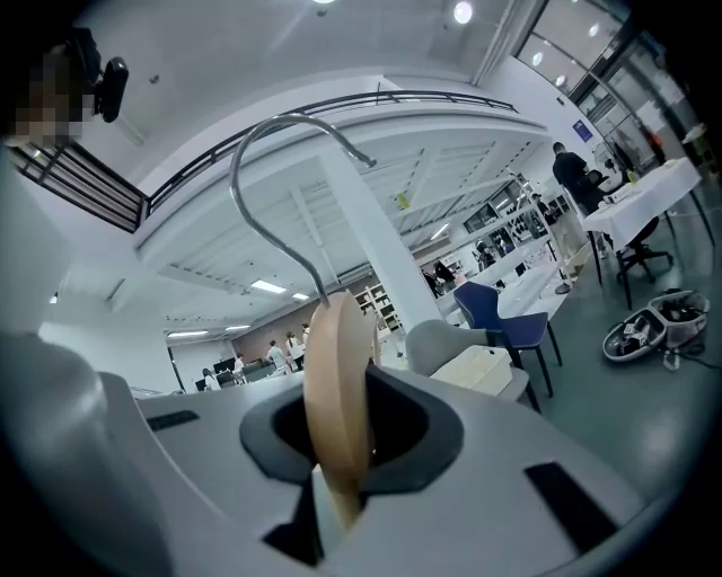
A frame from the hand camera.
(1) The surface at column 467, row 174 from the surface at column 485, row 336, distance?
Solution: The estimated distance from the surface at column 485, row 336 to the surface at column 467, row 174 is 13.1 ft.
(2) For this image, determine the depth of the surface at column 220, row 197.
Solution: The surface at column 220, row 197 lies at roughly 3.8 ft from the camera.
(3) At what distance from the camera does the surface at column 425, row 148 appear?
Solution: The depth at the surface at column 425, row 148 is 6.3 ft.
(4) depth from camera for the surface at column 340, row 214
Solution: The distance from the camera to the surface at column 340, row 214 is 9.0 ft.
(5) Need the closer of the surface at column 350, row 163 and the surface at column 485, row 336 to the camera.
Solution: The nearer to the camera, of the surface at column 350, row 163 and the surface at column 485, row 336, is the surface at column 485, row 336.
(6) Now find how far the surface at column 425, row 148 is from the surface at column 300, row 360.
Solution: The real-world distance between the surface at column 300, row 360 and the surface at column 425, row 148 is approximately 18.7 ft.
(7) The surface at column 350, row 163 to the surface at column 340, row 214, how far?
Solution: Straight-line distance, the surface at column 350, row 163 to the surface at column 340, row 214: 5.1 ft.
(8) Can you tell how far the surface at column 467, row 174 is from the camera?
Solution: From the lens, the surface at column 467, row 174 is about 10.0 ft away.
